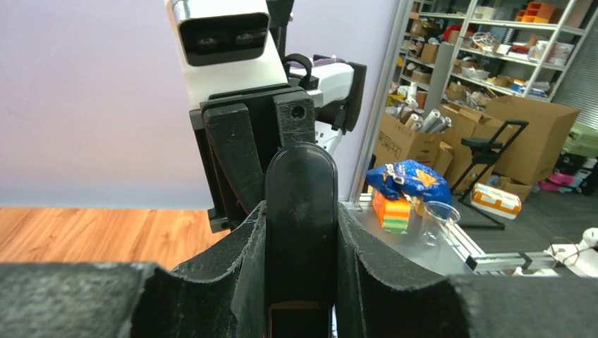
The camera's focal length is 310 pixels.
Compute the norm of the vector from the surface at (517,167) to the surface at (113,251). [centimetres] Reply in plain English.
Going straight from the surface at (517,167) to the surface at (113,251) covers 348.9 cm.
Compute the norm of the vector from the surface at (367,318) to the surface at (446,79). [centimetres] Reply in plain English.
Going straight from the surface at (367,318) to the surface at (446,79) covers 428.9 cm.
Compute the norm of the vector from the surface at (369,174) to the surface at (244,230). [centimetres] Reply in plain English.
Going straight from the surface at (369,174) to the surface at (244,230) covers 80.6 cm.
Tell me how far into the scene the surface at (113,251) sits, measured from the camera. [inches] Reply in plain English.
The distance between the lens and the surface at (113,251) is 24.6 in.
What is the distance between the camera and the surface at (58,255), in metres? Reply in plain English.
The distance between the lens and the surface at (58,255) is 0.592 m.
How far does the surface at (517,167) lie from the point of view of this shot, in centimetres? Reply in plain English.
The distance from the camera to the surface at (517,167) is 302.6 cm.
